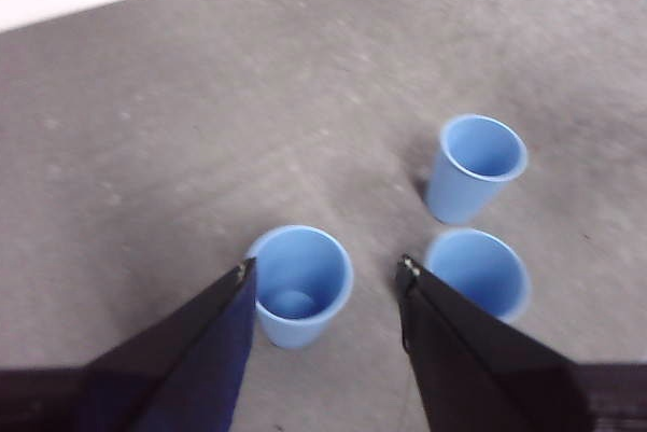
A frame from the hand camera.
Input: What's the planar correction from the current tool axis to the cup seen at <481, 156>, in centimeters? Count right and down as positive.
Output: [16.5, 9.5]
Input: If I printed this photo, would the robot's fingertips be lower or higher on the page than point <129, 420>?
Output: higher
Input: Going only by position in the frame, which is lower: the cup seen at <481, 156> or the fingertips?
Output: the fingertips
